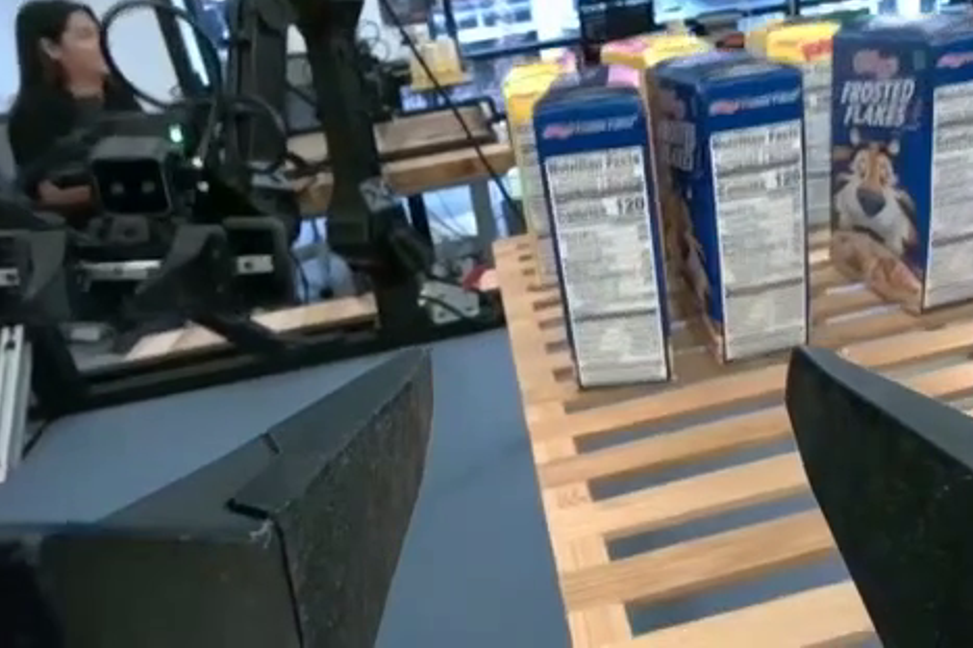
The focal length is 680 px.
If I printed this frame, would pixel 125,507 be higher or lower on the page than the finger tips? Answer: lower
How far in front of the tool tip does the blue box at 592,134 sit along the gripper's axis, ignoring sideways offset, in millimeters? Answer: 154
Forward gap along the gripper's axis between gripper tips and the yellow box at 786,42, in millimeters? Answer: 306
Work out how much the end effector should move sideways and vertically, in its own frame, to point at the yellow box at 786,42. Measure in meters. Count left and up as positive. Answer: [-0.115, 0.041]
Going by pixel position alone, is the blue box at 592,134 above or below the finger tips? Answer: above
